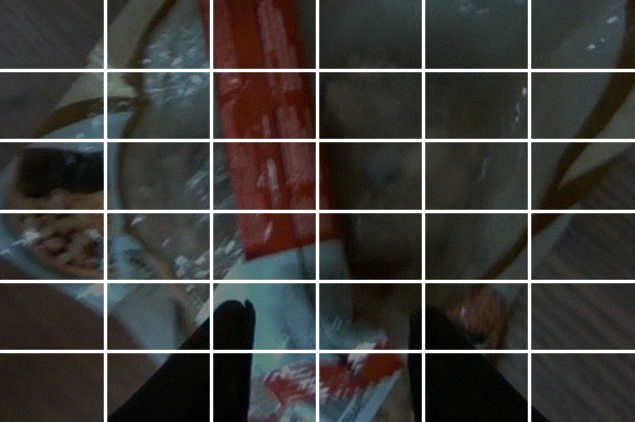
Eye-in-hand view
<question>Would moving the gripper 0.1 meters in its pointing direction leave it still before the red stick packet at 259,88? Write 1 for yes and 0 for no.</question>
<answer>0</answer>
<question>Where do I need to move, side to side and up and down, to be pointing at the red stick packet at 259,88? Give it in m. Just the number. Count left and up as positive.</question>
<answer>(0.017, 0.030)</answer>
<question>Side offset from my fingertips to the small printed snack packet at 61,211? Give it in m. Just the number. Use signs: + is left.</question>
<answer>0.078</answer>
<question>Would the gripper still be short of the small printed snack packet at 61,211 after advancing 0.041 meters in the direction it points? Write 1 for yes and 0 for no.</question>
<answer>1</answer>
